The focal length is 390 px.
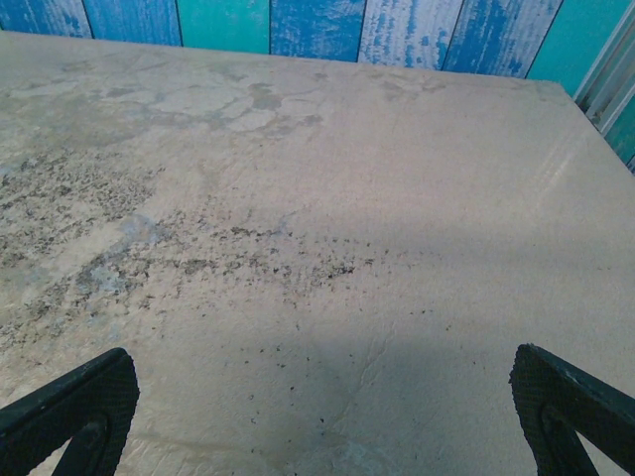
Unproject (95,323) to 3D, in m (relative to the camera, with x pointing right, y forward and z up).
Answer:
(-0.109, 0.190, -0.043)

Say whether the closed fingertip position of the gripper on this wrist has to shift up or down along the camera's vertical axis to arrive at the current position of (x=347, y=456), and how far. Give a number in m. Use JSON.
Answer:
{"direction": "down", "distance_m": 0.059}

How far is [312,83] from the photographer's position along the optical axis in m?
0.373

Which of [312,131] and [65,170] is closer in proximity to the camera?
[65,170]

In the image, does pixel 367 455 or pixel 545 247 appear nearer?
pixel 367 455

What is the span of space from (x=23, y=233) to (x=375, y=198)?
21.7 cm

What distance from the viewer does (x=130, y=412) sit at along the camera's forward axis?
9.4 centimetres

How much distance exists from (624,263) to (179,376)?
0.274 m

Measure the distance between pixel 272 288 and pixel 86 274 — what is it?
101 millimetres

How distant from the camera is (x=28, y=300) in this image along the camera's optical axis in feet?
0.640

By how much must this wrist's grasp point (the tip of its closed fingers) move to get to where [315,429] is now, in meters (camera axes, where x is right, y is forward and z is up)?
(-0.003, 0.070, -0.051)

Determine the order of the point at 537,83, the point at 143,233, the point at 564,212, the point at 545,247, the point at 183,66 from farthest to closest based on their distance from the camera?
the point at 537,83 > the point at 183,66 > the point at 564,212 > the point at 545,247 > the point at 143,233

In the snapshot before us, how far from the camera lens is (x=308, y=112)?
1.103ft

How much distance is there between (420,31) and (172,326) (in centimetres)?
37.9

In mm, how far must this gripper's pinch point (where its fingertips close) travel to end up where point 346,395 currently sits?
92

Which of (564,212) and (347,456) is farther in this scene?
(564,212)

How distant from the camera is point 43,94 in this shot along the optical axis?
0.322 metres

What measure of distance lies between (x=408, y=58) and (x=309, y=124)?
17.7cm

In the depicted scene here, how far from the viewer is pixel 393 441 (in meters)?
0.165

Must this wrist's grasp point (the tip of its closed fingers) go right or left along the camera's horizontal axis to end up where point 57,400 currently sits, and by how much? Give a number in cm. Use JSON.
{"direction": "left", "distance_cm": 4.8}

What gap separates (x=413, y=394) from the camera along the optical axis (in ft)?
0.590

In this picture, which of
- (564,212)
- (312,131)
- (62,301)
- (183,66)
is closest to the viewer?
(62,301)

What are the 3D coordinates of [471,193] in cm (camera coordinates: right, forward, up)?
(11.2, 28.1, 3.0)

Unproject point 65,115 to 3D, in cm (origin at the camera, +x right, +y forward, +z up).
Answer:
(-20.0, 30.5, 9.5)

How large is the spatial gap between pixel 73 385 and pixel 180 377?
109mm

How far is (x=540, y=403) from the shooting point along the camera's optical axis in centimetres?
8.3

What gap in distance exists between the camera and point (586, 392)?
6.9cm
